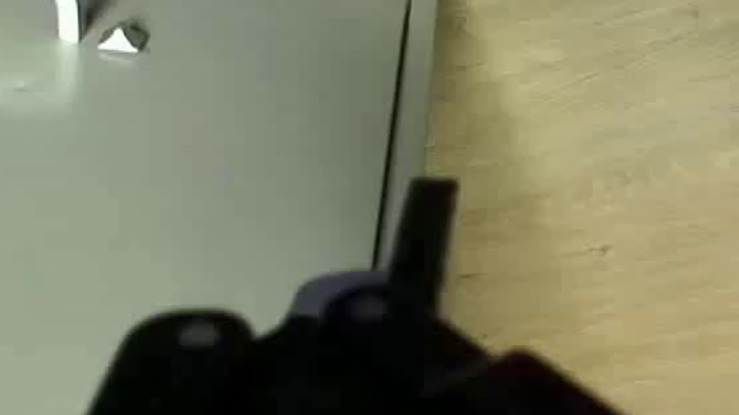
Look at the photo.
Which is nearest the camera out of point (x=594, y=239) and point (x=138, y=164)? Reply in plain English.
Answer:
Point (x=138, y=164), by the look of it.
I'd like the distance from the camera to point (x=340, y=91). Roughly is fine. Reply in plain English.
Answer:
About 433mm from the camera.
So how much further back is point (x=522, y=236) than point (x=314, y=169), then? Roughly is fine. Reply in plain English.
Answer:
I'd say 411mm.
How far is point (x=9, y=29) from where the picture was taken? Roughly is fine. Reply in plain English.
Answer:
I'd estimate 430mm.
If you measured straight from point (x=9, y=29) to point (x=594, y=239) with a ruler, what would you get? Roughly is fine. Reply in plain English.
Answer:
It's about 511mm.
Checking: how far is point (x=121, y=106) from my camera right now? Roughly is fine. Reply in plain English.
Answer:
It's about 405mm away.
